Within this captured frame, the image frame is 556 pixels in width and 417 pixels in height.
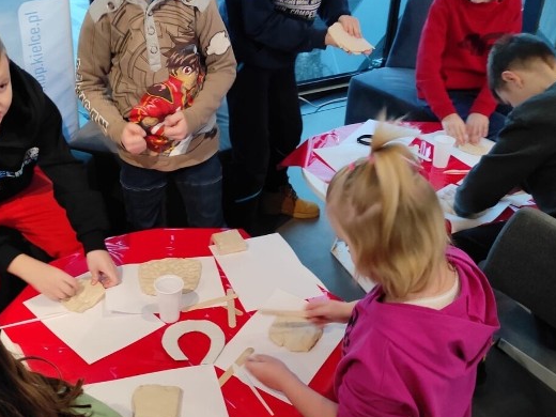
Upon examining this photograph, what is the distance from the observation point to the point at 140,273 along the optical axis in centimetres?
165

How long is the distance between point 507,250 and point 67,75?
2.31 meters

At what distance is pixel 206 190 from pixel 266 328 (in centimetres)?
93

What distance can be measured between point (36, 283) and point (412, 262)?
38.6 inches

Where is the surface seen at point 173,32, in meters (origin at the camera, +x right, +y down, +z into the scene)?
(-0.35, -0.60, 2.08)

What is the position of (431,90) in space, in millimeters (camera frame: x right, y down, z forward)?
(697, -542, 2916)

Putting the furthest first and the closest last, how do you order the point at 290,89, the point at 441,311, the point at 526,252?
1. the point at 290,89
2. the point at 526,252
3. the point at 441,311

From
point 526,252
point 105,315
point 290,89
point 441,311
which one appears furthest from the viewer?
point 290,89

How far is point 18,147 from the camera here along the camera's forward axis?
74.8 inches

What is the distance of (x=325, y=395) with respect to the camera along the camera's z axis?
139 centimetres

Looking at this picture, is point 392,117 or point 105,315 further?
point 392,117

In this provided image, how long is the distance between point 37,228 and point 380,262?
54.0 inches

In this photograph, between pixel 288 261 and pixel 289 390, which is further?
pixel 288 261

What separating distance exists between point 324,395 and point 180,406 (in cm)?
32

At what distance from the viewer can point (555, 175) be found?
207 centimetres

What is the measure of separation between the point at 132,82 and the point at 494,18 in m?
1.81

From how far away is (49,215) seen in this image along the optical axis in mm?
2135

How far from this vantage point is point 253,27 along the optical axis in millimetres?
2559

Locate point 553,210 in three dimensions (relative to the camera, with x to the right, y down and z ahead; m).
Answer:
(0.89, 0.00, 2.11)

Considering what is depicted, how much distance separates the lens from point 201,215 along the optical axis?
7.91ft

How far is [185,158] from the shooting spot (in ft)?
7.34

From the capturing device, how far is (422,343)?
1228 millimetres

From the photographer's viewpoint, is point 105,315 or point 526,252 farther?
point 526,252
